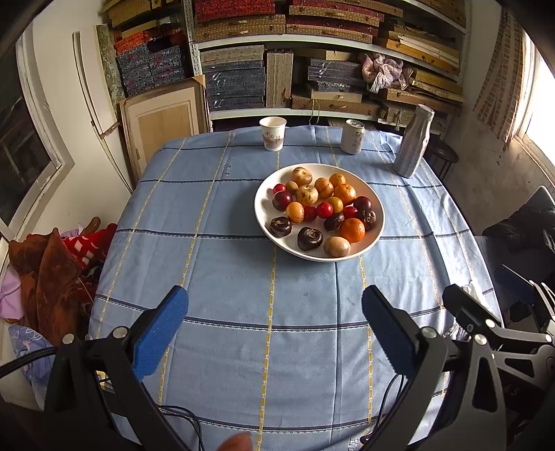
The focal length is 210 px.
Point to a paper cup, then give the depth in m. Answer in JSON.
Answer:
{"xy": [273, 133], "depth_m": 0.526}

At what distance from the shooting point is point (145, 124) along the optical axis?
3.691 feet

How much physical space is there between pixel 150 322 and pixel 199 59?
4.788ft

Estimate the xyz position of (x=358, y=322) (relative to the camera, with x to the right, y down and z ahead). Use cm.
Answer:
(13.2, 14.6, 29.5)

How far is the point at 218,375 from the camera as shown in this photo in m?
0.25

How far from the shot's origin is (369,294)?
0.10 meters

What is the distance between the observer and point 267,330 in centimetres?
29.4

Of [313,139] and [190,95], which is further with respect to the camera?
[190,95]

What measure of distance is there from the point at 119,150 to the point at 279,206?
149.5 centimetres

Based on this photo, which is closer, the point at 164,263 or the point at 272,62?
the point at 164,263

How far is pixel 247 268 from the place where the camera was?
35.8 cm

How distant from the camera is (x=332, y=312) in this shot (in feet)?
1.01

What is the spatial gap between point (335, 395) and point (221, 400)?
0.16 meters

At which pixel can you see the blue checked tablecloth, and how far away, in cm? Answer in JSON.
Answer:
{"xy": [243, 278], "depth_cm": 34.8}

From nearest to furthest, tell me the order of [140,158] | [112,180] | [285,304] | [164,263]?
[285,304]
[164,263]
[112,180]
[140,158]

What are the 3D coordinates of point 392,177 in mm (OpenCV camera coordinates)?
(321, -141, 508)

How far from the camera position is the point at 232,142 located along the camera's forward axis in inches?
24.06

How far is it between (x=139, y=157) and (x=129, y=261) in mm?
1275

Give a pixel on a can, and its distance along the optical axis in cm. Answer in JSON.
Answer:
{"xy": [353, 136], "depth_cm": 51.9}

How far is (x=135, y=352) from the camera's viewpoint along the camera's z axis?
2.27 inches
